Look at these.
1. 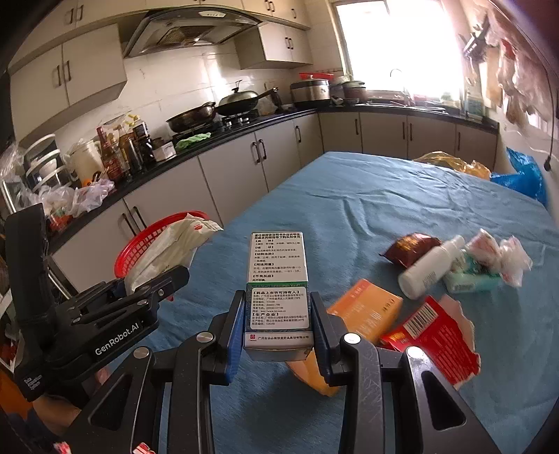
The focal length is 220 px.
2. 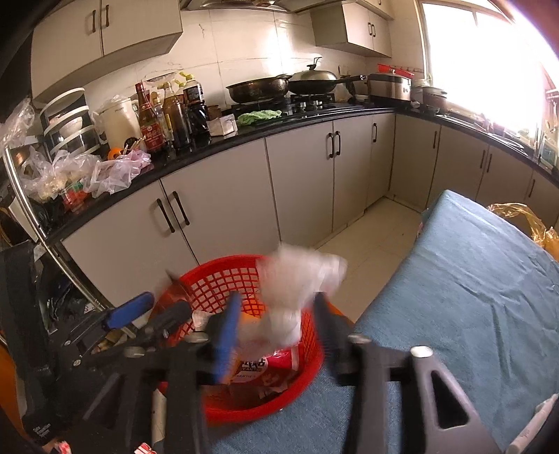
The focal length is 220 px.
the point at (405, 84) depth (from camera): 1008 mm.
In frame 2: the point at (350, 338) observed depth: 76 mm.
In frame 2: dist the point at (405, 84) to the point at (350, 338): 1747 mm.
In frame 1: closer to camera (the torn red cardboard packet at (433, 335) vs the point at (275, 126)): The torn red cardboard packet at (433, 335).
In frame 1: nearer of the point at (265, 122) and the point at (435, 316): The point at (435, 316).
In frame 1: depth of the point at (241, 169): 1116 mm.
